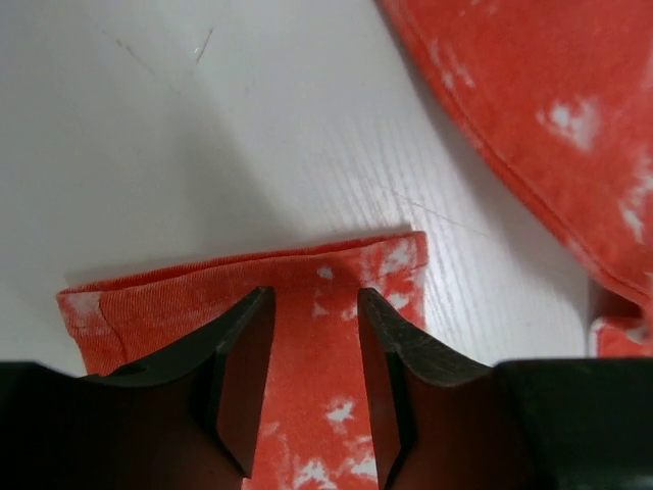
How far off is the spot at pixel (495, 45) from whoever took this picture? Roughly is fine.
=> 152 mm.
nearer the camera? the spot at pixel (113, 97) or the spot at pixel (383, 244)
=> The spot at pixel (113, 97).
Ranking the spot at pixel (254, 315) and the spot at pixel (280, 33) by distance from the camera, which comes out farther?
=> The spot at pixel (280, 33).
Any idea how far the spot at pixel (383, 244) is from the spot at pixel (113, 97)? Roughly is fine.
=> 108 mm.
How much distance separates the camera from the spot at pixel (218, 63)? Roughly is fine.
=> 135 mm.
